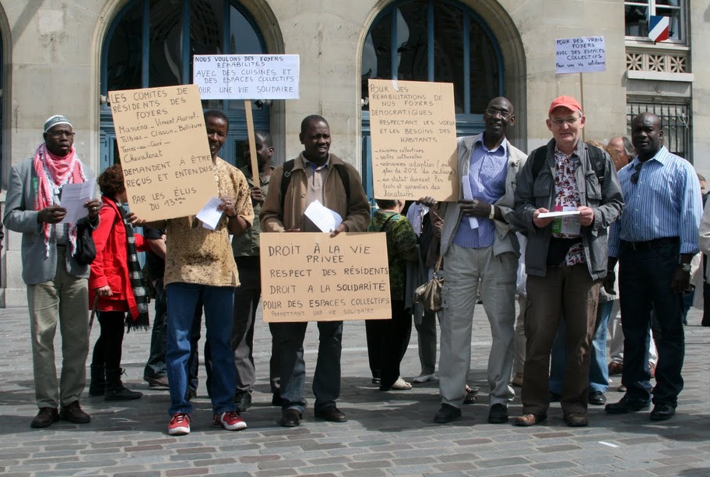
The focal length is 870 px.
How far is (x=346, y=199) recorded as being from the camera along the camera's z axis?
244 inches

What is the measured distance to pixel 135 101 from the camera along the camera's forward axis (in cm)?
587

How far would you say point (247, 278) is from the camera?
6793 mm

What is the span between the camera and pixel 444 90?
6.44m

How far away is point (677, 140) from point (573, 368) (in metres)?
11.2

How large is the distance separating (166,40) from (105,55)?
3.31 ft

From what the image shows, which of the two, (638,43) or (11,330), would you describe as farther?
(638,43)

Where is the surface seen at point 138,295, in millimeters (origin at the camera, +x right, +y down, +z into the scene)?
(-1762, 460, 7121)

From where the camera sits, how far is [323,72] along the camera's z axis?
14.0m

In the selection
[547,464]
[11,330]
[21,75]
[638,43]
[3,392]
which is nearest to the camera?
[547,464]

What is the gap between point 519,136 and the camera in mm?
15125

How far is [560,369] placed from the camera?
6.95 m

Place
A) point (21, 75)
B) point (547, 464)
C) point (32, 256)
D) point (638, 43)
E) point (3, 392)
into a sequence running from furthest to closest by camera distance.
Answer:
point (638, 43) → point (21, 75) → point (3, 392) → point (32, 256) → point (547, 464)

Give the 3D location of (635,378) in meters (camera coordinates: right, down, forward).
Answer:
(2.05, 1.02, 6.38)

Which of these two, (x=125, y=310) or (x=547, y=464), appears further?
(x=125, y=310)

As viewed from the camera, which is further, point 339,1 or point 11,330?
point 339,1

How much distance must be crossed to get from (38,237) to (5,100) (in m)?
8.24

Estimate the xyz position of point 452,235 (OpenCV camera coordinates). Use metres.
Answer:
(0.69, -0.02, 6.19)

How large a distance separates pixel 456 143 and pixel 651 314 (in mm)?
1947

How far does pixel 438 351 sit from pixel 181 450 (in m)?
4.77

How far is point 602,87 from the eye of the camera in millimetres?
15203

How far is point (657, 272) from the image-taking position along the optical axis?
6141 mm

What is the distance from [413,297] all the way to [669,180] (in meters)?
2.03
